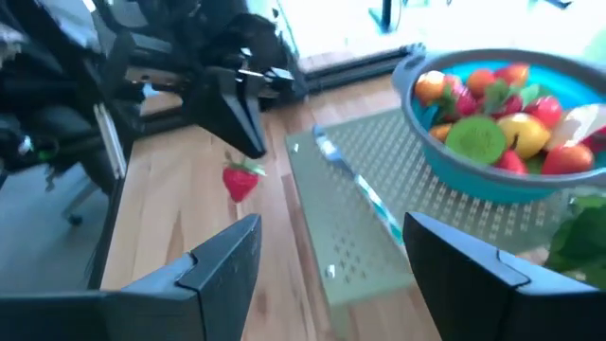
left shift needed to align gripper with the small red toy strawberry seen at (242, 184)? -> Yes
What lateral offset do the fingertips have to make up to be aligned with the bowl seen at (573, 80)? Roughly is fine. -> Right 262 mm
Is the gripper going to be short of the knife even after moving 130 mm in the direction it points? -> Yes
How far ahead of the fingertips is the small red toy strawberry seen at (242, 184), measured along the gripper's pointing direction? Roughly is fine. -> Approx. 155 mm
Is the gripper going to be short of the bowl even after moving 100 mm in the direction it points? -> Yes
